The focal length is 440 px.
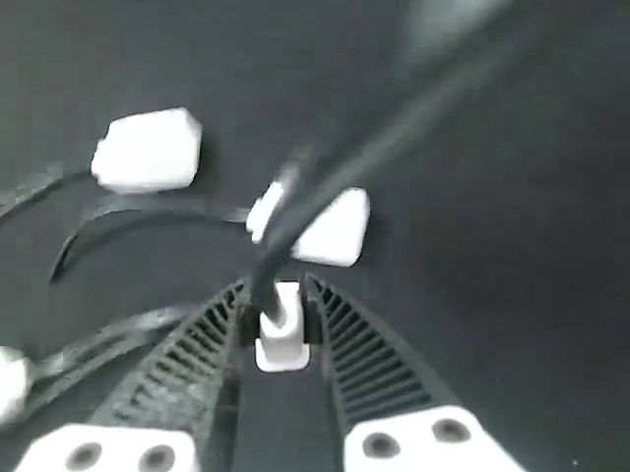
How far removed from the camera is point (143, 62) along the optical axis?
27.5 centimetres

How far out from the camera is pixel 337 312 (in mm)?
115

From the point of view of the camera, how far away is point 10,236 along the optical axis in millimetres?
254

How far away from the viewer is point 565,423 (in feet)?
0.58

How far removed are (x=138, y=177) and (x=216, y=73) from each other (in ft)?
0.26

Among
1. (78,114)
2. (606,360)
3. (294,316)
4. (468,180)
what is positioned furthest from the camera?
(78,114)

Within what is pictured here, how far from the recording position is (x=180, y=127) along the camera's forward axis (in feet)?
0.79

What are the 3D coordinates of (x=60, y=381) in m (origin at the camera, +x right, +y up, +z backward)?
(-0.132, -0.072, -0.222)

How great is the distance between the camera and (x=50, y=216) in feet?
0.83

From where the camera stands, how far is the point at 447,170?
0.22 metres

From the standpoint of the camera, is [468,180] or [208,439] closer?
[208,439]

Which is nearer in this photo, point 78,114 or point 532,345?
point 532,345

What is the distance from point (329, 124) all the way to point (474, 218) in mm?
91

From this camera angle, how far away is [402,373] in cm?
9.2

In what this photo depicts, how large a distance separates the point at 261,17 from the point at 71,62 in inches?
5.01

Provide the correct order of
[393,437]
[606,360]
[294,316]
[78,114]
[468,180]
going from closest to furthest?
[393,437], [294,316], [606,360], [468,180], [78,114]

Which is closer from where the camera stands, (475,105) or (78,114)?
(475,105)

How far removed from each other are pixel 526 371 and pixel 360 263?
0.08m

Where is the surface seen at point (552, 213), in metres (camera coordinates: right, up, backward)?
(0.104, 0.010, -0.204)

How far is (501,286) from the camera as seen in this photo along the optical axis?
0.650 feet

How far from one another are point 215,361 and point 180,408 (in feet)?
0.04

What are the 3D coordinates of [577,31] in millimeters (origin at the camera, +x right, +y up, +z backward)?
(131, 107, -232)

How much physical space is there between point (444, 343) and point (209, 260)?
12.1 centimetres
